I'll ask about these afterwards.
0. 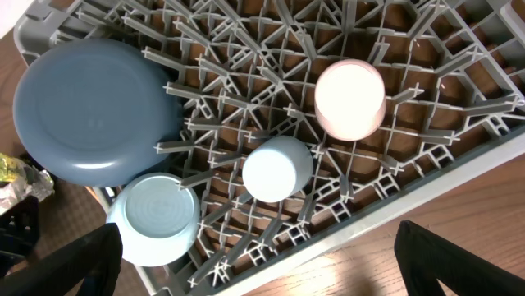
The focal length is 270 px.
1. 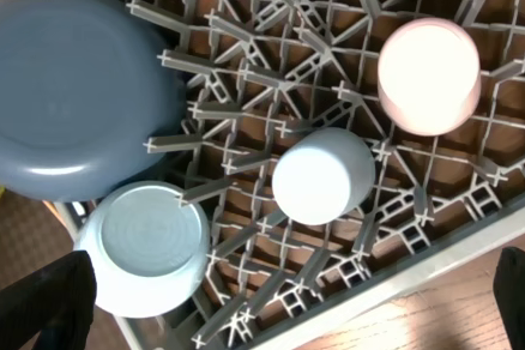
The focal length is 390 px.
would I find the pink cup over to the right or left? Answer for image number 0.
right
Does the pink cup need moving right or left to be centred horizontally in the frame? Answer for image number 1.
left
